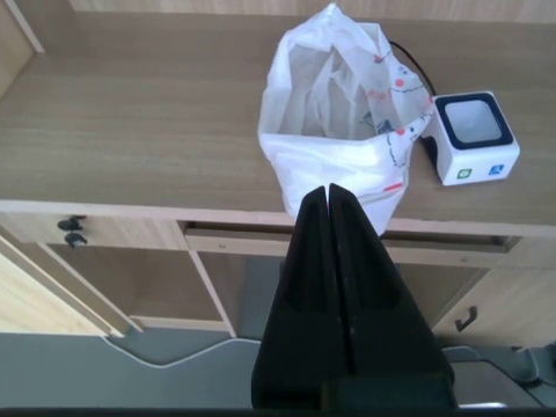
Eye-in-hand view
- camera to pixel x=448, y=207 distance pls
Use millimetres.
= 420
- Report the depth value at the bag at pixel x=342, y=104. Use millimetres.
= 511
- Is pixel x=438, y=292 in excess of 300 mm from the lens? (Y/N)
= Y
